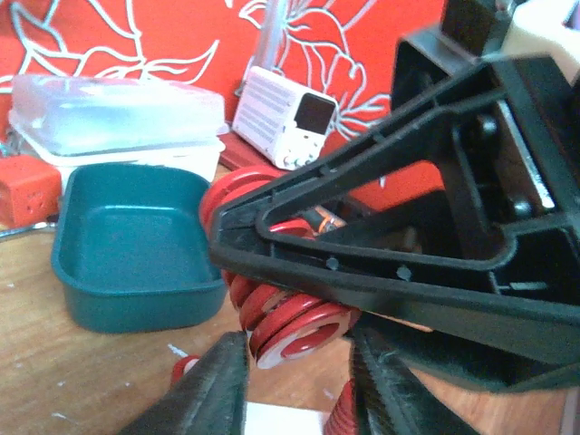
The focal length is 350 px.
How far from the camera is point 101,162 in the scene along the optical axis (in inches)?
17.45

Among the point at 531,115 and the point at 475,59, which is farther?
the point at 475,59

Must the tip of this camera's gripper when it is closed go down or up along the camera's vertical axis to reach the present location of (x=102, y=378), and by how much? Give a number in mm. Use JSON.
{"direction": "down", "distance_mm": 92}

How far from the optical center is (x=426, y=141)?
8.7 cm

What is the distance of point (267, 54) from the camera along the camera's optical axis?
2.517ft

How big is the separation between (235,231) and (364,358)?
42 mm

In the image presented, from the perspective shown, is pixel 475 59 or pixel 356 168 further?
pixel 475 59

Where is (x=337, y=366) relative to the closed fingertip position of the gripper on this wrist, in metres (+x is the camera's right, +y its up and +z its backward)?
(0.041, -0.112, -0.259)

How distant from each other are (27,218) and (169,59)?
388mm

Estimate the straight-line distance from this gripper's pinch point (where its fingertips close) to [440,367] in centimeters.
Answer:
4.0

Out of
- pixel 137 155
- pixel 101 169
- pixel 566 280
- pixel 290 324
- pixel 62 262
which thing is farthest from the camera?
pixel 137 155

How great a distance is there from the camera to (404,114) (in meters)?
0.086

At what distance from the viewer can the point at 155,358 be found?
12.08 inches

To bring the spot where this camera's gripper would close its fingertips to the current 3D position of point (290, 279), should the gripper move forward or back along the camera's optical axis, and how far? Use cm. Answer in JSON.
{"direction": "back", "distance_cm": 1.8}

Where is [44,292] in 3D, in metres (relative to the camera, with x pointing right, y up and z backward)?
(-0.240, -0.067, -0.333)

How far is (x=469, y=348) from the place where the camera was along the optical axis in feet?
0.320

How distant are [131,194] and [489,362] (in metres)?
0.475

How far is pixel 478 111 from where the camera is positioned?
7.7 cm

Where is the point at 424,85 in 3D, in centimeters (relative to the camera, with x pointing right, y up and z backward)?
(5.1, 5.4, -13.9)

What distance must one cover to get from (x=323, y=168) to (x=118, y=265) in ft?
1.196

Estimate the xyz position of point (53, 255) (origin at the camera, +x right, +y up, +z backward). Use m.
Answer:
(-0.199, -0.027, -0.286)

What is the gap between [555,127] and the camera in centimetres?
6.8

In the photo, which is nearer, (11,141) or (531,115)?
(531,115)

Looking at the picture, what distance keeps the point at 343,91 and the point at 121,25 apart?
1.302 feet

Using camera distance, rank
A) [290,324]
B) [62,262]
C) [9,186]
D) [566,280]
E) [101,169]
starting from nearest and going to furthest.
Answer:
[566,280] → [290,324] → [62,262] → [9,186] → [101,169]

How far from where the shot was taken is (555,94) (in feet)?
0.239

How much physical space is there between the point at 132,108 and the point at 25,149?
14.8 cm
